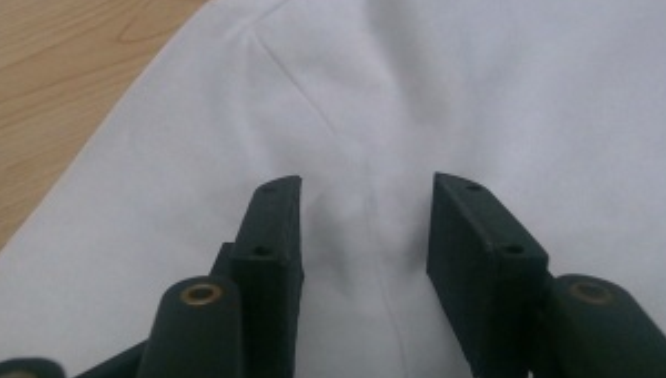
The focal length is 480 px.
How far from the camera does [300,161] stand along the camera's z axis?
4.91 inches

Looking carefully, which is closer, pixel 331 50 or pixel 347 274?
pixel 347 274

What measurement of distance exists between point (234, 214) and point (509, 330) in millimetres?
70

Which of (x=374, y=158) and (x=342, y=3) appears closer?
(x=374, y=158)

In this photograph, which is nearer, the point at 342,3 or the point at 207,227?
the point at 207,227

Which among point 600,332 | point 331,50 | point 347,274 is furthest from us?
point 331,50

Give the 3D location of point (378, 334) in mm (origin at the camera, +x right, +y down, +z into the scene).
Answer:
(10, 32, 107)

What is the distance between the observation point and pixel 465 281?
0.08m

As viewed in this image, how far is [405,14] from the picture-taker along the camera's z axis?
143 mm

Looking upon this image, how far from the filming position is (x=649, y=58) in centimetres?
13.5

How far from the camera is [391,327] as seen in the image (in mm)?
108

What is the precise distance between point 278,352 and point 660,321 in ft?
0.28

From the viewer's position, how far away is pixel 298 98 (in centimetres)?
13.2

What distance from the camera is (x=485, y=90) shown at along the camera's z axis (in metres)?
0.13

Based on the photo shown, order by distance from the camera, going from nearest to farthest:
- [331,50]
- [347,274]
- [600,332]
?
[600,332], [347,274], [331,50]

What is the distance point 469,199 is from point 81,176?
3.87 inches

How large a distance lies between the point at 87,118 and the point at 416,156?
0.09 metres

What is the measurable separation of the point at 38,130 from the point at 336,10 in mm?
92

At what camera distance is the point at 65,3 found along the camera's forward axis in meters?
0.15

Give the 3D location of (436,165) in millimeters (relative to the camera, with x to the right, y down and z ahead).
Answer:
(26, -6, 124)

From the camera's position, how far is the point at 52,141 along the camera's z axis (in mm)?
129

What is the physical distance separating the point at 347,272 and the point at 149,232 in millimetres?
50

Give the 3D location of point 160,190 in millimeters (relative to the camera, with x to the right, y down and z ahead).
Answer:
(-44, 0, 122)
